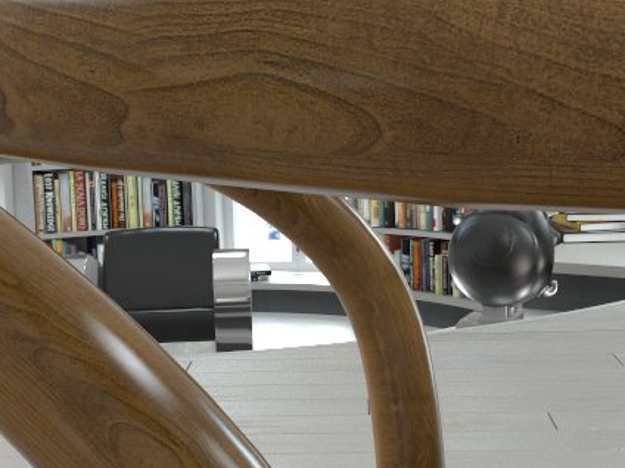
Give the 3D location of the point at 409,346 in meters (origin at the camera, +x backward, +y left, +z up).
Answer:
(-0.58, -0.04, -0.05)

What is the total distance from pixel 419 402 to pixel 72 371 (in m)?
0.38

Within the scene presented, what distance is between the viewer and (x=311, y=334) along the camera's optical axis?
22.6 feet

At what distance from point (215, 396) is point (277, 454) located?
0.46 m

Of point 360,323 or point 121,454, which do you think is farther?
point 360,323

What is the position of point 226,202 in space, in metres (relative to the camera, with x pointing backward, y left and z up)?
(-8.01, 0.53, 0.19)

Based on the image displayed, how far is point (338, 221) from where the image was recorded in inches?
22.8

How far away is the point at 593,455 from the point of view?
2.34m

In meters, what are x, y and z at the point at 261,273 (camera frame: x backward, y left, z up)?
(-7.59, 0.30, -0.23)

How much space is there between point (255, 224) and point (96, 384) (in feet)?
99.3

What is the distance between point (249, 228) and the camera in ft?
99.8

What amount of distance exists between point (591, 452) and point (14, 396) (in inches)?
87.9

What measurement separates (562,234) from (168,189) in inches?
123

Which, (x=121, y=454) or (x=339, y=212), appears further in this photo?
(x=339, y=212)

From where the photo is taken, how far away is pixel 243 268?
5272 millimetres

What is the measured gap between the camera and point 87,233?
24.5 feet

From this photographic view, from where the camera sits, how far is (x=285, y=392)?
2847mm

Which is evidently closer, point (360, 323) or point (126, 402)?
point (126, 402)

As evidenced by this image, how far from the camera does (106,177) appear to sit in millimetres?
7478

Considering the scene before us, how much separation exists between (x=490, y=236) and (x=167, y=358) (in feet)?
12.6

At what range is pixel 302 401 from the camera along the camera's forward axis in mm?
2768
